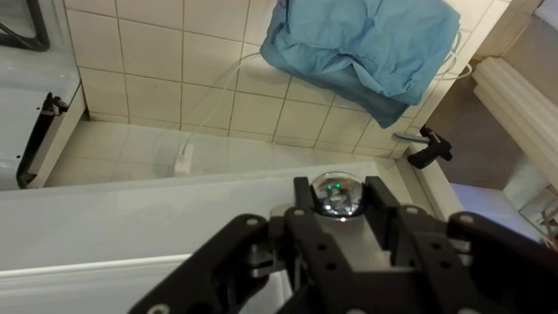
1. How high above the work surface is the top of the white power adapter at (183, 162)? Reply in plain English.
Measured up from the work surface, the highest point of the white power adapter at (183, 162) is at 20.4 centimetres.
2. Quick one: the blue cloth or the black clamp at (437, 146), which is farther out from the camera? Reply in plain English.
Between the blue cloth and the black clamp at (437, 146), the one that lies farther from the camera is the black clamp.
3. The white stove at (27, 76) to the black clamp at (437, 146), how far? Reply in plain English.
A string stretched from the white stove at (27, 76) to the black clamp at (437, 146) would measure 91.9 centimetres.
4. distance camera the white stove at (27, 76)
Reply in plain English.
The white stove at (27, 76) sits 63.3 centimetres from the camera.
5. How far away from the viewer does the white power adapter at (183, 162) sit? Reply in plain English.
Seen from the camera, the white power adapter at (183, 162) lies at a depth of 60.9 centimetres.
